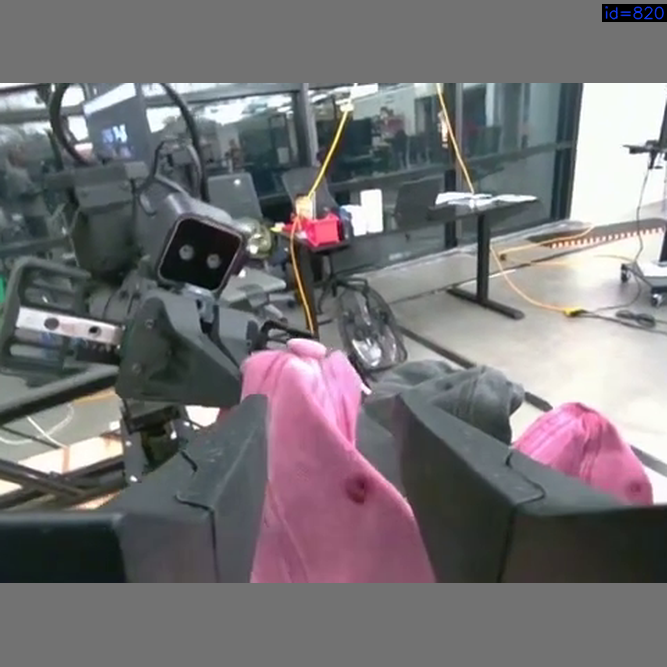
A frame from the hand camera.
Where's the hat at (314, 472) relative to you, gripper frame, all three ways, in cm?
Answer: Left 0.4 cm, down 3.6 cm and forward 2.2 cm.
